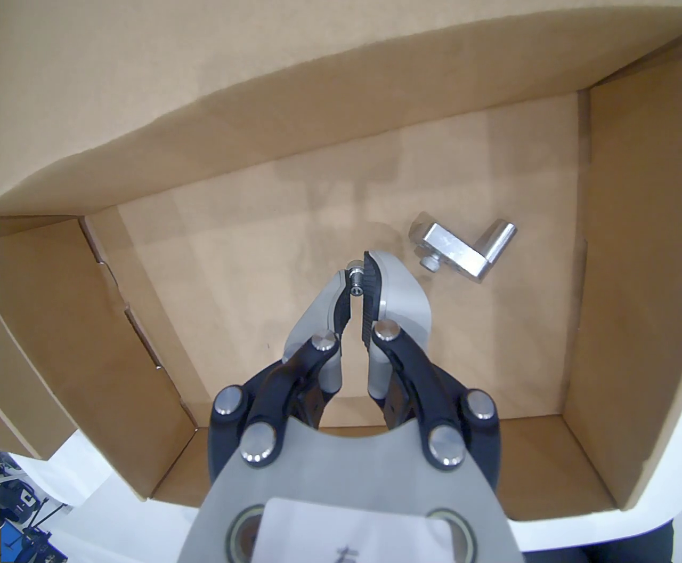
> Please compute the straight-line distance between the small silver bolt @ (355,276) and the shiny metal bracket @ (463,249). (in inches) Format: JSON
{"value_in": 2.0}
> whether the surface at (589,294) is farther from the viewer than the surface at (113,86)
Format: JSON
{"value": true}
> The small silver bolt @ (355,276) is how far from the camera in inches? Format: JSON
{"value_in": 4.9}
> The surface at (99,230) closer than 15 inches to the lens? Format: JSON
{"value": true}
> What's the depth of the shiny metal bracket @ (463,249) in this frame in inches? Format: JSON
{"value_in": 4.7}
